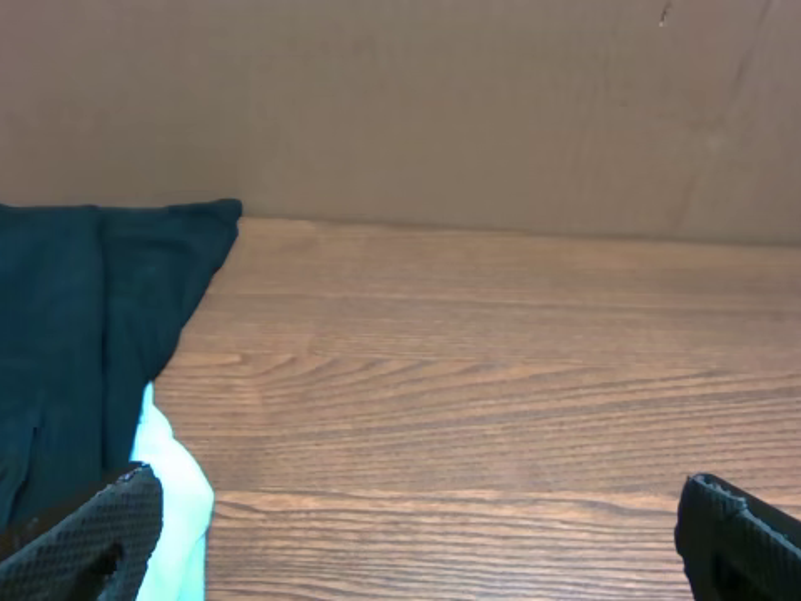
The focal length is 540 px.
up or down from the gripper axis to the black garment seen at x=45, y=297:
down
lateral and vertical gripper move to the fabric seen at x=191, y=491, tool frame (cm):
12.2 left, then 14.2 down
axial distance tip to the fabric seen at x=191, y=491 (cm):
14.0
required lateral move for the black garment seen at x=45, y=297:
left
